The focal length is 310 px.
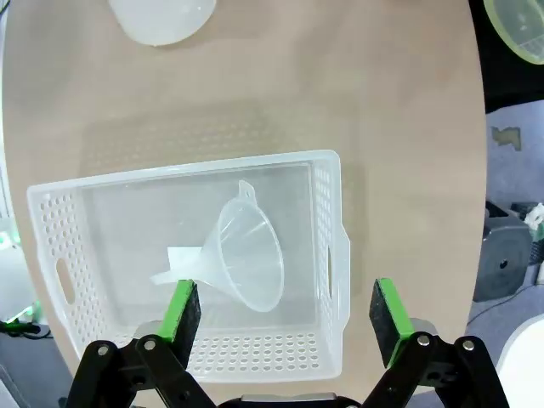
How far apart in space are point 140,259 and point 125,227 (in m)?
0.04

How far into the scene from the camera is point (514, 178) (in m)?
1.09

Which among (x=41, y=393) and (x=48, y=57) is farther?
(x=41, y=393)

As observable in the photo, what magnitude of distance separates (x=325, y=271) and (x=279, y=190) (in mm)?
97

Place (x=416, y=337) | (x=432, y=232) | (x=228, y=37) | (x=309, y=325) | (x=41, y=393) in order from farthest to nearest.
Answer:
(x=41, y=393), (x=309, y=325), (x=432, y=232), (x=228, y=37), (x=416, y=337)

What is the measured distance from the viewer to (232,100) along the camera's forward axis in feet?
0.95

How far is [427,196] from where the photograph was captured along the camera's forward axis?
30.8 cm

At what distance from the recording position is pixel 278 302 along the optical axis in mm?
337

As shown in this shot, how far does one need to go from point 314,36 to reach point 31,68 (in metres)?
0.35

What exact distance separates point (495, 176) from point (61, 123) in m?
1.45

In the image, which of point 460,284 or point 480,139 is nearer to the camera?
point 480,139

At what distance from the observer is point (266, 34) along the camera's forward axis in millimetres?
273

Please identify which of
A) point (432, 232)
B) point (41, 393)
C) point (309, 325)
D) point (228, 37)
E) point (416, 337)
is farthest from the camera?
point (41, 393)

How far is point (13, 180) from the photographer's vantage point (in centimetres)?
31.0

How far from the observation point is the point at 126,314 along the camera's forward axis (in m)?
0.35

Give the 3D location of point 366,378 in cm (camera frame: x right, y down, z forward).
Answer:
(12.7, 23.1, 36.3)

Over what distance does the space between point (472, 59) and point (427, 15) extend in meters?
0.07

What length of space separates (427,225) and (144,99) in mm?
334

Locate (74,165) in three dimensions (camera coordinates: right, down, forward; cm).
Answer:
(-23.1, -5.0, 30.5)

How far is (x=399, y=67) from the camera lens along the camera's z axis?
27.7 centimetres

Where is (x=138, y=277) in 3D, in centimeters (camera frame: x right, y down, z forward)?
(-15.9, 8.1, 33.4)

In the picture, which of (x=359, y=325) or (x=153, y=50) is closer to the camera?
(x=153, y=50)

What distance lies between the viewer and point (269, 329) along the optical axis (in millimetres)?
346
